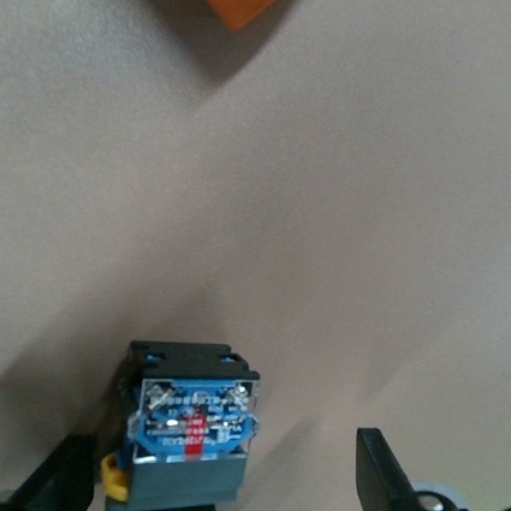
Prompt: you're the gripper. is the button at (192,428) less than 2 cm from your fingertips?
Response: No.

